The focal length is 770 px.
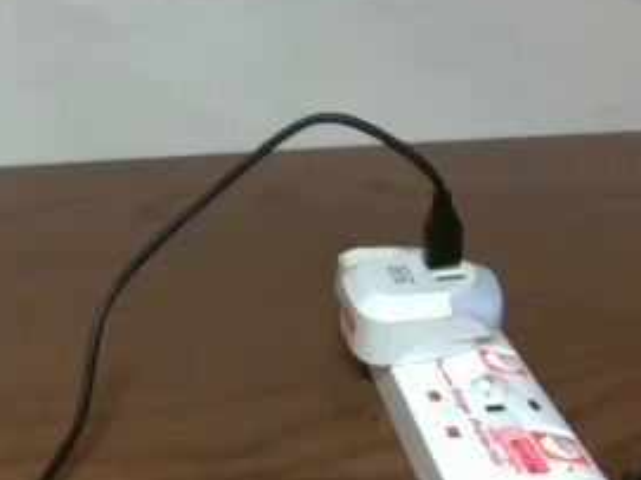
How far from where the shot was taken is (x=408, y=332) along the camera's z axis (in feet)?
1.144

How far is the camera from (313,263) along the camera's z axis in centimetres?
48.1

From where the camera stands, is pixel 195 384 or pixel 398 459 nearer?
pixel 398 459

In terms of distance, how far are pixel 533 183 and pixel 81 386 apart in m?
0.374

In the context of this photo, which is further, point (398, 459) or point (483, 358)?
point (483, 358)

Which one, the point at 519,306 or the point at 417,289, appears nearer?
the point at 417,289

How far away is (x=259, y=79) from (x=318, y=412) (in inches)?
12.68

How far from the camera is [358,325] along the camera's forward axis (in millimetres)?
351

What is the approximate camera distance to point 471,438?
316 mm

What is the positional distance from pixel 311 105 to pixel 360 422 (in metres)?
0.329

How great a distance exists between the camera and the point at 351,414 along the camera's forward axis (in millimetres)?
362

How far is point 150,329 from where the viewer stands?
0.411m

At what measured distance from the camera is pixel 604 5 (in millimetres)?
637

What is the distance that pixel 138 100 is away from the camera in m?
0.591

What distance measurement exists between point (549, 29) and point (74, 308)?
16.94 inches

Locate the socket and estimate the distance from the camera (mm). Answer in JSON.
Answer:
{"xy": [488, 455], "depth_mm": 309}

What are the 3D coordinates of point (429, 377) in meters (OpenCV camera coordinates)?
(0.046, 0.061, 0.348)

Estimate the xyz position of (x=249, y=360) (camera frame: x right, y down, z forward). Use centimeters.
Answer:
(-3.7, 6.2, 39.3)
